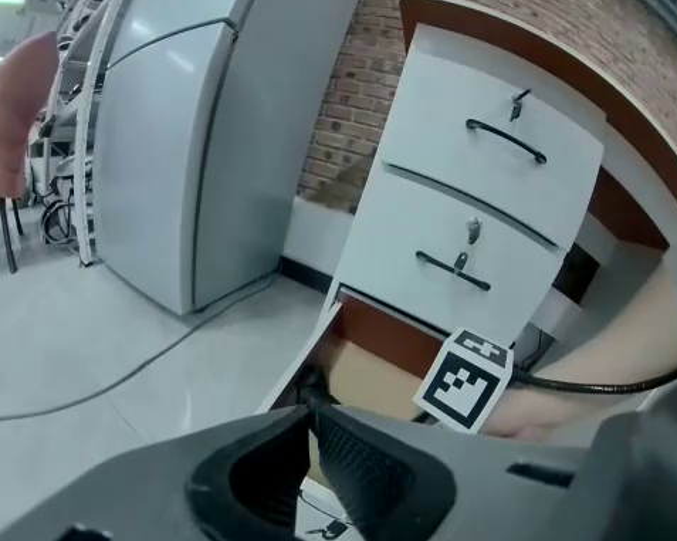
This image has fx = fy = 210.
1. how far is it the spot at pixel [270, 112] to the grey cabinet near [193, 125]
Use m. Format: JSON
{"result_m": 0.263}
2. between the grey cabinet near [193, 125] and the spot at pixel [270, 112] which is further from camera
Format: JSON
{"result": "spot at pixel [270, 112]"}
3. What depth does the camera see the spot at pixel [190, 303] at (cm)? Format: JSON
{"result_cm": 46.5}
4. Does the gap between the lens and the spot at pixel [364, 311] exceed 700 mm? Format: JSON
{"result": false}
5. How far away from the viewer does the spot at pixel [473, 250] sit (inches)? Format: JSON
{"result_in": 10.9}
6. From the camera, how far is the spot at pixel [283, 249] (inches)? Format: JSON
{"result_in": 37.0}
